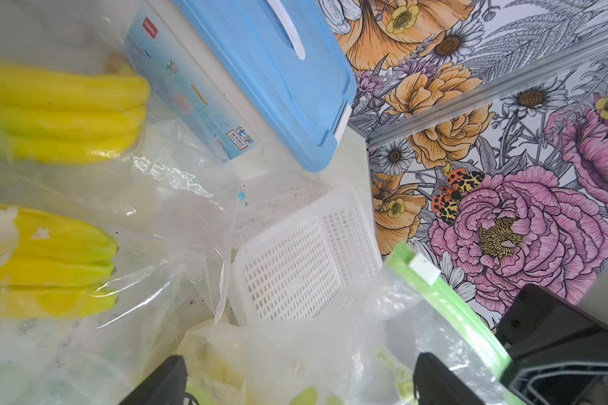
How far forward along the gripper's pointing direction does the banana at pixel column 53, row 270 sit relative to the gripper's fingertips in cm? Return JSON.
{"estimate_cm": 11.2}

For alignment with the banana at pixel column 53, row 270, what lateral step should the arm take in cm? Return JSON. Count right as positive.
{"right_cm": -20.0}

